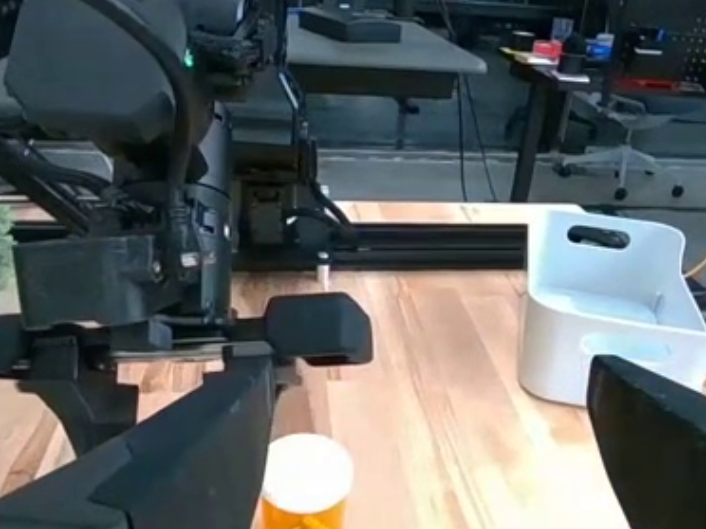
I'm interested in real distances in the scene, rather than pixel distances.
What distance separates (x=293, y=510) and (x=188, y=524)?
0.728ft

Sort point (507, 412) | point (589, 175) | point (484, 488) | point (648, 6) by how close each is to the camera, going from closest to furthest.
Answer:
point (484, 488)
point (507, 412)
point (648, 6)
point (589, 175)

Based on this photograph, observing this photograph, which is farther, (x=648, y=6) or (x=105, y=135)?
(x=648, y=6)

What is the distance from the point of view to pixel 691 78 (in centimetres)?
219.5

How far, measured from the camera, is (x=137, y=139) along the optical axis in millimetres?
210

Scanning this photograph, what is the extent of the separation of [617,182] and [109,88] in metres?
3.60

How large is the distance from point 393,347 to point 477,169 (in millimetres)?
3130

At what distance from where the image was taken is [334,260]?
2.003 ft

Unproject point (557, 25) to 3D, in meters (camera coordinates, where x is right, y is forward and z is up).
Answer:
(0.886, 2.641, 1.034)

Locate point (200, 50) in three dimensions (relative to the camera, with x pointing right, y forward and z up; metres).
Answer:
(-0.056, 0.232, 0.079)

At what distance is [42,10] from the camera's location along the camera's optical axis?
0.20m

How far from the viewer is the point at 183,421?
80 mm

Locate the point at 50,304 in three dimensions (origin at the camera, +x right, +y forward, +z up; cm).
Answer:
(-10.4, 21.7, -1.4)

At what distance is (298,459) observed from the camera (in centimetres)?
29.9

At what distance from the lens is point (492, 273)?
62.7 cm

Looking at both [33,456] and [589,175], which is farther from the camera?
[589,175]

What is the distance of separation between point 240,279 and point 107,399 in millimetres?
329

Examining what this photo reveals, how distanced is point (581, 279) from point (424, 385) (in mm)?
218

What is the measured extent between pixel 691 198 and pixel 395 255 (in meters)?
3.38

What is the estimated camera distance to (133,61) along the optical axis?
20.1cm

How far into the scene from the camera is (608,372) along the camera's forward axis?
0.315 ft

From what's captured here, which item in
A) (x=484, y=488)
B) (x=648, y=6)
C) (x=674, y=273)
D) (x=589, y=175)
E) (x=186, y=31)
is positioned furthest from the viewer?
(x=589, y=175)
